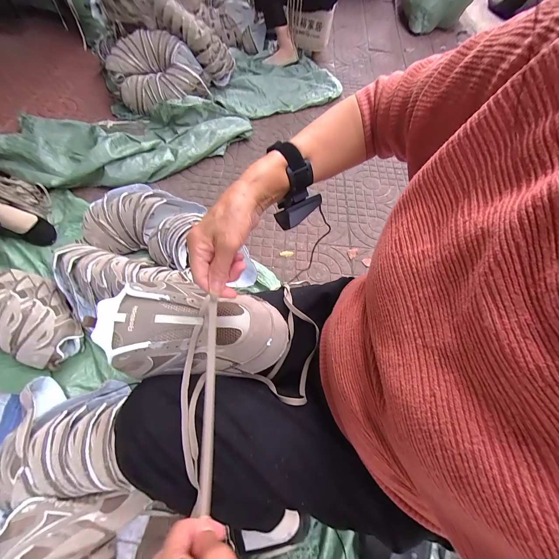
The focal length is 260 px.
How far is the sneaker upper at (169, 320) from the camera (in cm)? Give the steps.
Edge pixels: (91, 334), (287, 324)
True span ≈ 28.3 cm
Span in the image = √((287 - 91)² + (334 - 324)²) = 196 px
Depth = focal length · true span / span in the image = 260 · 28.3 / 196 = 37.5 cm
